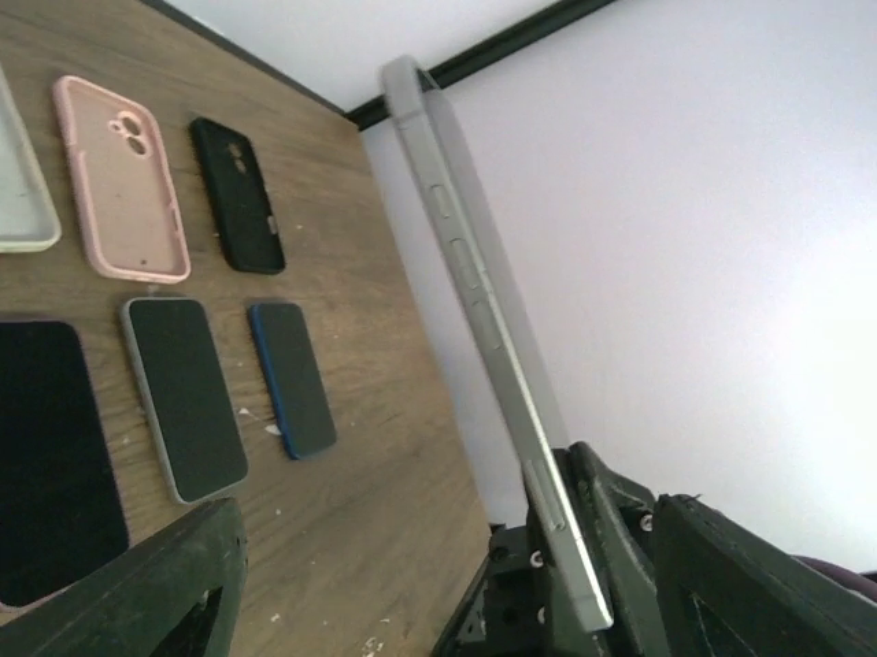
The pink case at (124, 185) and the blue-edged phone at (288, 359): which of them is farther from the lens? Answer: the blue-edged phone
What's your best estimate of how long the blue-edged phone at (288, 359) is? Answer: 5.8 inches
